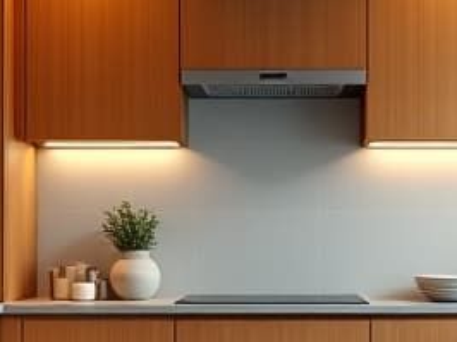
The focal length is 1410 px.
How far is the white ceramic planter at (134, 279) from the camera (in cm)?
512.5
